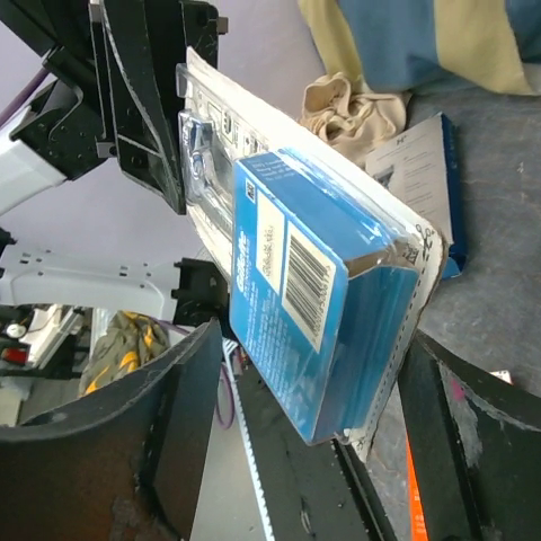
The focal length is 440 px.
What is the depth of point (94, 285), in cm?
50.6
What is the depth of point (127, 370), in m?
0.795
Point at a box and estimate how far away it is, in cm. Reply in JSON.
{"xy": [324, 278], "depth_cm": 11.6}
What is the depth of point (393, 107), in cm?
61.5
